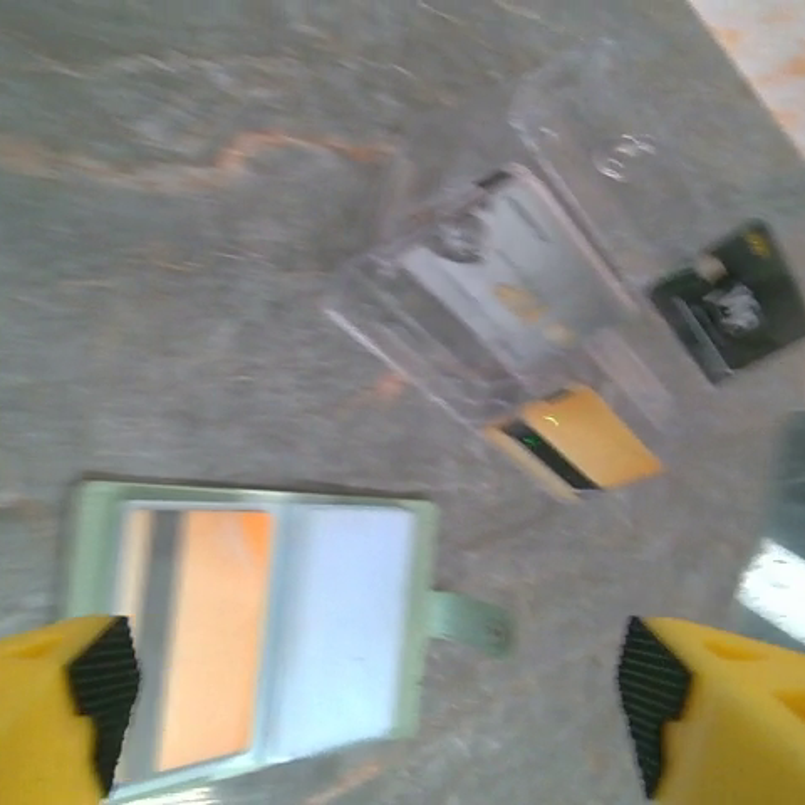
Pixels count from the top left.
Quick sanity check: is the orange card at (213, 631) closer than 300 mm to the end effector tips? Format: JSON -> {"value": true}
